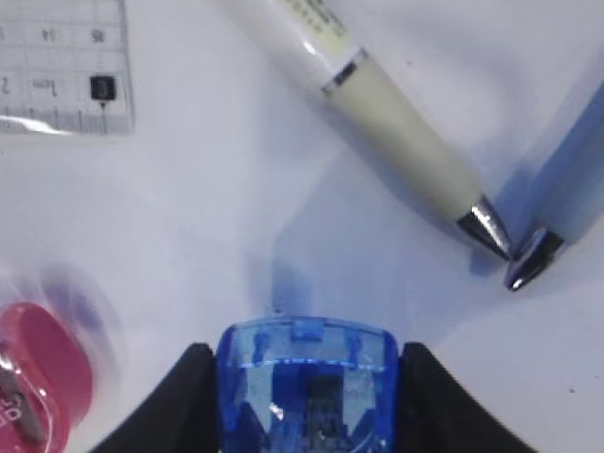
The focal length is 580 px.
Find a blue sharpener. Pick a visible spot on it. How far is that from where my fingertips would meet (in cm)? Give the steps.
Where the fingertips would meet: at (302, 359), depth: about 12.1 cm
Blue sharpener: at (306, 420), depth: about 10.7 cm
Ahead = object depth - fingertip depth = 10.7 - 12.1 = -1.4 cm
Right of the fingertips: about 0.1 cm
Down from the fingertips: about 0.8 cm
Total distance = sqrt(ahead^2 + right^2 + down^2) = sqrt((-1.4)^2 + 0.1^2 + 0.8^2) = 1.6 cm
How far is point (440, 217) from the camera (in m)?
0.128
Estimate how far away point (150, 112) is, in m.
0.128
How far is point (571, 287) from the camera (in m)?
0.139
